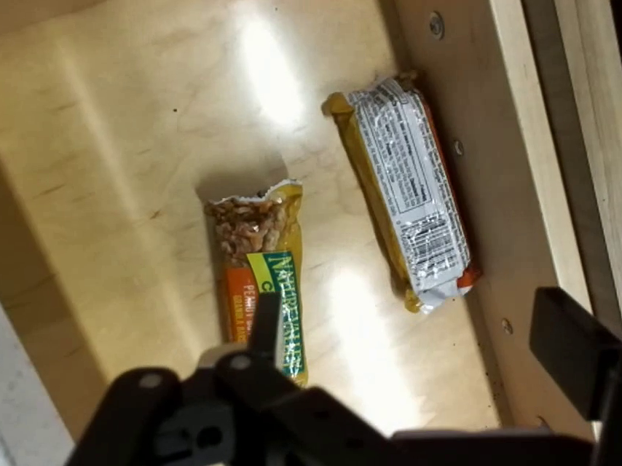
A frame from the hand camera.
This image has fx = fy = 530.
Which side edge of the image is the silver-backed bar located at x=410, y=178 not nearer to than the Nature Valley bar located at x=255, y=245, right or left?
left
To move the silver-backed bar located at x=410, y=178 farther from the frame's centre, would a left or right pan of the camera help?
left
